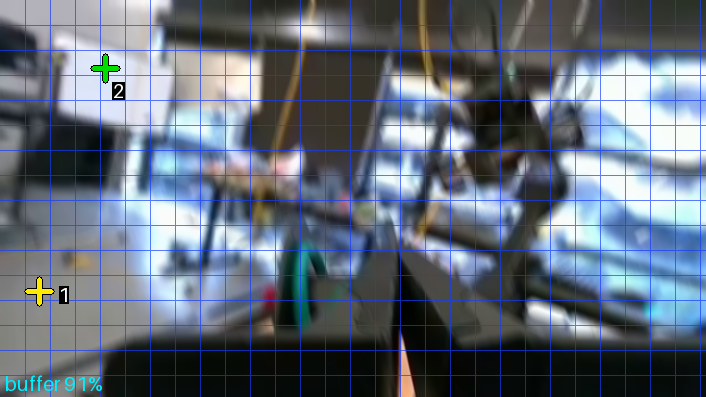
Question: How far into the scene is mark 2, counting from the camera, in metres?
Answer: 3.72

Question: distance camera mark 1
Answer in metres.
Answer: 2.07

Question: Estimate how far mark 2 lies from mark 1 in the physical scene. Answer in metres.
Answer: 2.66

